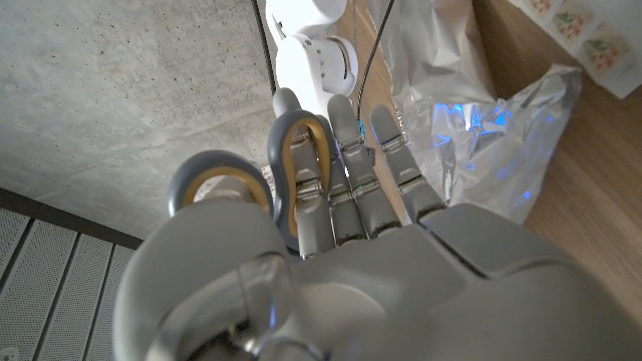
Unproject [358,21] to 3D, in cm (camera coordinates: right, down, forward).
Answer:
(9.9, -35.2, 51.9)

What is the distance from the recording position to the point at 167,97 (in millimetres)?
832

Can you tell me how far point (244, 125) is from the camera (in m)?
1.014

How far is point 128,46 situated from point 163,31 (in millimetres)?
115

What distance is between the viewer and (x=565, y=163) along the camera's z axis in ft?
0.523

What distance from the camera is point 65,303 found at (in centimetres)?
109.9

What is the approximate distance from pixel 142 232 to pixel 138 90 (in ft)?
3.589

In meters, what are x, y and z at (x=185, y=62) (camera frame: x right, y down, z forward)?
(-0.444, -0.385, 0.756)

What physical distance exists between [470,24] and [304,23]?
0.161m

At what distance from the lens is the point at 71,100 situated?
0.762 m

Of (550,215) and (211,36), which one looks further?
(211,36)

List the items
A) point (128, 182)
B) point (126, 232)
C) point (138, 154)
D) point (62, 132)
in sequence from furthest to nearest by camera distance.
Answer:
1. point (126, 232)
2. point (128, 182)
3. point (138, 154)
4. point (62, 132)

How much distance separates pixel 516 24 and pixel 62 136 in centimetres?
131.5

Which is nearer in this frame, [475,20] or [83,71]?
[475,20]

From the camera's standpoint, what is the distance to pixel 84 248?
1.242 metres

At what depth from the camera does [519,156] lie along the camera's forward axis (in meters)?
0.184

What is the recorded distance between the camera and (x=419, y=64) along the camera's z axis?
0.804 feet

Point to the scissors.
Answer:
(286, 175)
